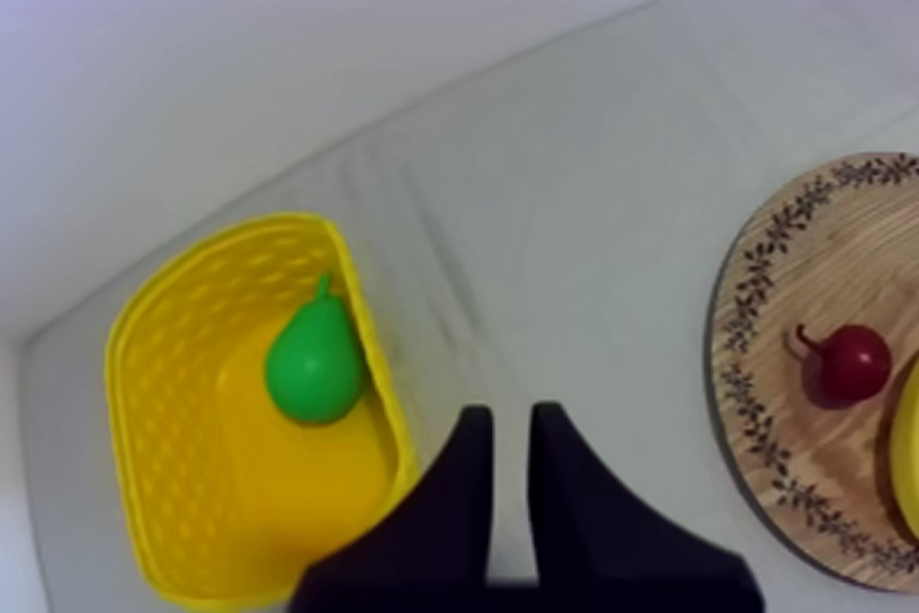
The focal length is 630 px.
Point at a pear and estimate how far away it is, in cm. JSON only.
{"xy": [313, 366], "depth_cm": 38.4}
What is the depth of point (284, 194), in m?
0.535
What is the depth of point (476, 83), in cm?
53.2
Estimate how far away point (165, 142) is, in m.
0.459
